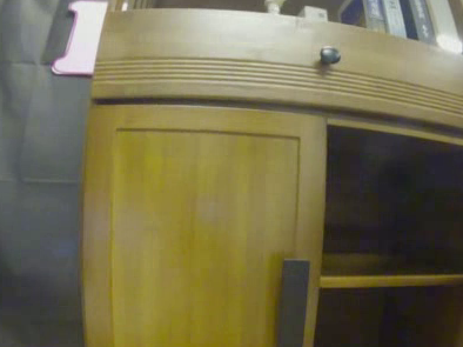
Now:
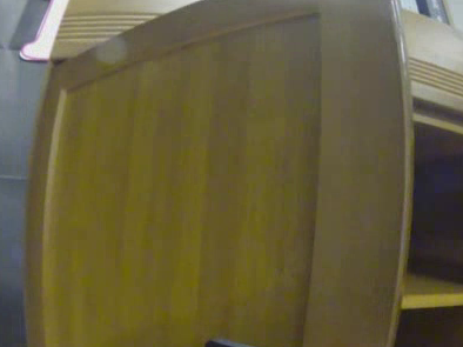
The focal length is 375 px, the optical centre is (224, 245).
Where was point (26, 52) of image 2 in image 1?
[57, 67]
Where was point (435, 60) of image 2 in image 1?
[406, 77]
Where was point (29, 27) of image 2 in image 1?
[58, 43]
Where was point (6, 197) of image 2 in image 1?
[49, 198]
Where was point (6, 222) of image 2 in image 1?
[50, 221]
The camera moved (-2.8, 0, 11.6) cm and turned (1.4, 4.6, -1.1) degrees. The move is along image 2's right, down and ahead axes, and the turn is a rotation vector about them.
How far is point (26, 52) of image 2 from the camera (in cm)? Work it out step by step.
In image 1: (57, 67)
Lens distortion: too large to triangulate
Depth ≈ 77.4 cm
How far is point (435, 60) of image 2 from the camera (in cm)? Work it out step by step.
In image 1: (406, 77)
Lens distortion: too large to triangulate
Depth ≈ 34.4 cm
